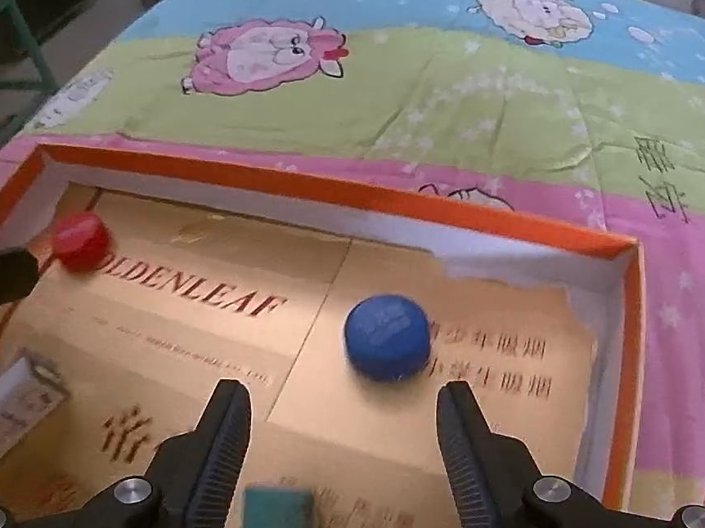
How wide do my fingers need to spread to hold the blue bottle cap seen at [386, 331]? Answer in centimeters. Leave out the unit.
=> 2.9
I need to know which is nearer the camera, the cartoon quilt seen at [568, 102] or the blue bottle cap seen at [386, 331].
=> blue bottle cap
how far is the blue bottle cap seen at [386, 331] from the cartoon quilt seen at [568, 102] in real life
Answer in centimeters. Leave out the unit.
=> 18.3
